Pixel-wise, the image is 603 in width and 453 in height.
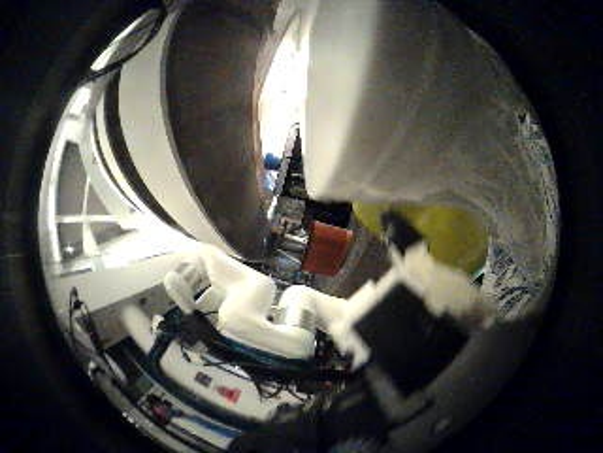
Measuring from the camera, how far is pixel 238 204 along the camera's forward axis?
2759 millimetres

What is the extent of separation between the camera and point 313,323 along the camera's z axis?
0.258m

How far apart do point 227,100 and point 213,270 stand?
7.133 feet

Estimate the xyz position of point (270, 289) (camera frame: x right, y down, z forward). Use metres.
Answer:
(-0.067, 0.151, 0.305)

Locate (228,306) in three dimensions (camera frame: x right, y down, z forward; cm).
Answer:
(-13.2, 15.6, 22.7)

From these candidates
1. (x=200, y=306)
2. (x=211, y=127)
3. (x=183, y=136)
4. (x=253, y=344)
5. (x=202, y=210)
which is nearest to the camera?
(x=253, y=344)

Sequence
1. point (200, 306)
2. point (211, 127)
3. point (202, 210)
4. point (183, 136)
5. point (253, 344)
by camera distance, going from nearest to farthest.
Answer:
point (253, 344)
point (200, 306)
point (183, 136)
point (211, 127)
point (202, 210)

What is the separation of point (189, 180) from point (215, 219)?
919mm

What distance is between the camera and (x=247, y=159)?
250.0cm

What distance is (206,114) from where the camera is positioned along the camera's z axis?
1.205 metres

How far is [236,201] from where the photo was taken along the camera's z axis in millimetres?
2647

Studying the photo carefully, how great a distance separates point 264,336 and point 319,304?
0.145 metres

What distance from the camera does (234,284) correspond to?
0.930ft

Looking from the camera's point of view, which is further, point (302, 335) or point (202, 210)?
point (202, 210)

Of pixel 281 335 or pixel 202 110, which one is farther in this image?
pixel 202 110

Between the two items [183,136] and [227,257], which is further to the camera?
[183,136]

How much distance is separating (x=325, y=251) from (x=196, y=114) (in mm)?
2894

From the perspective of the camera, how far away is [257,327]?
210 mm

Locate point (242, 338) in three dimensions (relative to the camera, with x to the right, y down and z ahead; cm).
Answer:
(-10.4, 20.9, 20.3)

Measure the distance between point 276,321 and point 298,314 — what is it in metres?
0.052

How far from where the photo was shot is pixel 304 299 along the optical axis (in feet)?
0.972

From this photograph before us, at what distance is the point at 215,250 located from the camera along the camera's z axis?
1.094 ft

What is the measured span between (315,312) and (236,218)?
2899mm
